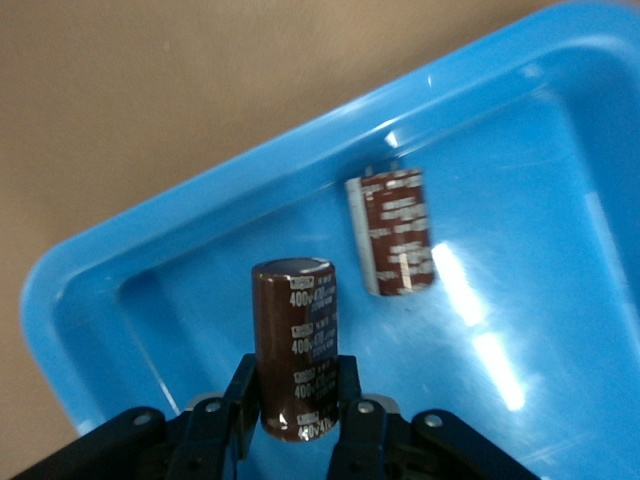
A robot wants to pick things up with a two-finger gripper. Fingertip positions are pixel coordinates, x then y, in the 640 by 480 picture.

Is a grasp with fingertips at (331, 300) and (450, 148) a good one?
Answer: Yes

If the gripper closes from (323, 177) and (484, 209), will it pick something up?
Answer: No

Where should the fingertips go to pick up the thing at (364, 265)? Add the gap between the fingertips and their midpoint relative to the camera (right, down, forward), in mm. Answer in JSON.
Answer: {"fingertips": [[328, 237], [448, 217]], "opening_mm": 51, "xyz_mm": [27, -7, 164]}

